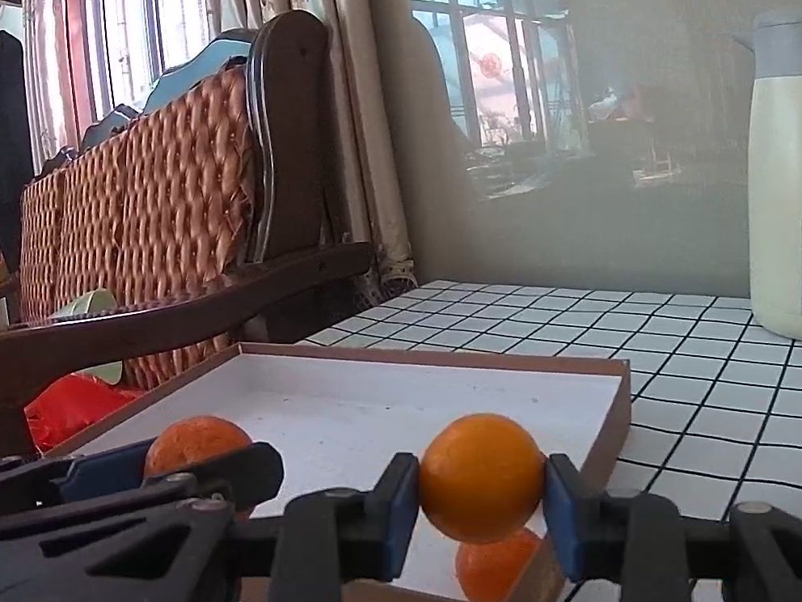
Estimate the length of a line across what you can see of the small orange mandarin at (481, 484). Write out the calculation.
True span ≈ 3.0 cm
Opposite edges: (481, 413), (481, 542)
Span in the image = 542 - 413 = 129 px
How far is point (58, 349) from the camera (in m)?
0.460
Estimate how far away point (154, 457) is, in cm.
17.7
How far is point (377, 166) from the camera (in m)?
0.804
